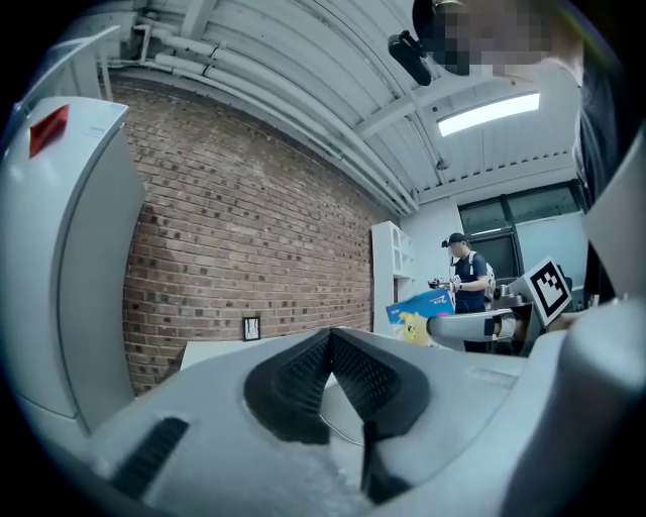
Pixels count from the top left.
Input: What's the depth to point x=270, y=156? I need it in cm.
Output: 112.4cm.
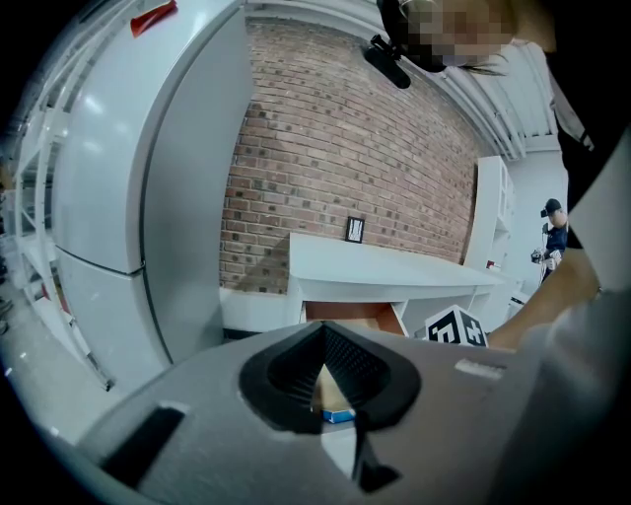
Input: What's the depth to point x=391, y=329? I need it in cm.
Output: 40.6cm.
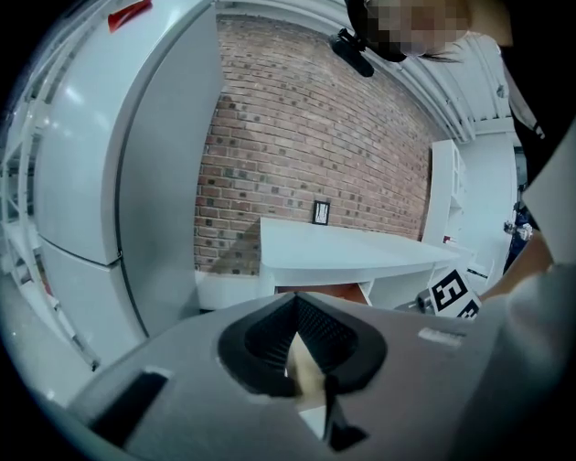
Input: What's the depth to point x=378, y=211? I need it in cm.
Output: 101.5cm.
